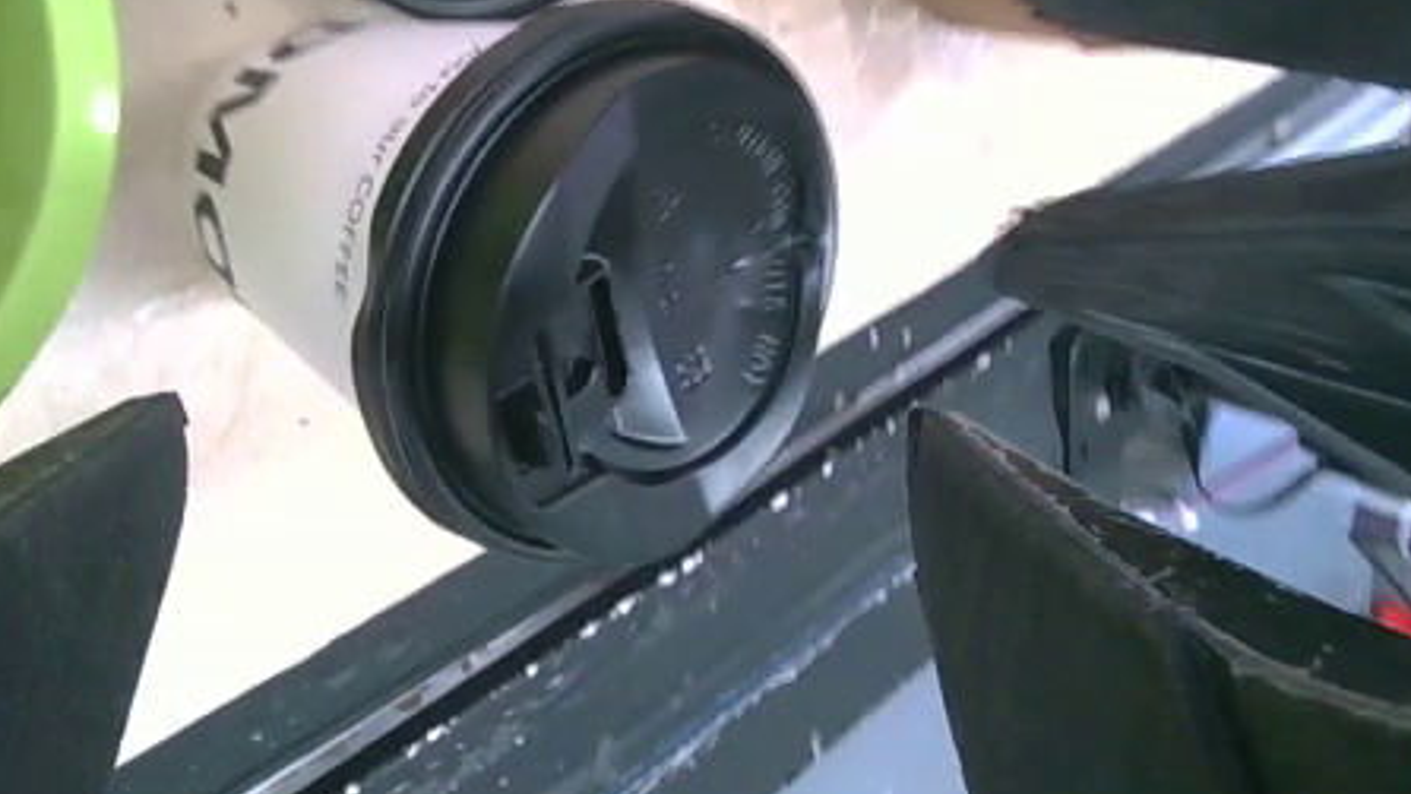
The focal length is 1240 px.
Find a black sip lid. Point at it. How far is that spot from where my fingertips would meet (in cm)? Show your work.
Where the fingertips would meet: at (540, 423), depth: about 14.8 cm
Black sip lid: at (605, 238), depth: about 17.4 cm
Ahead = object depth - fingertip depth = 17.4 - 14.8 = 2.6 cm
Right of the fingertips: about 0.8 cm
Down from the fingertips: about -2.2 cm
Total distance = sqrt(ahead^2 + right^2 + down^2) = sqrt(2.6^2 + 0.8^2 + (-2.2)^2) = 3.5 cm
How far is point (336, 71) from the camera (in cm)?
20.7
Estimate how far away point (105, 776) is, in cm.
12.3
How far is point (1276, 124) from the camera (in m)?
0.61
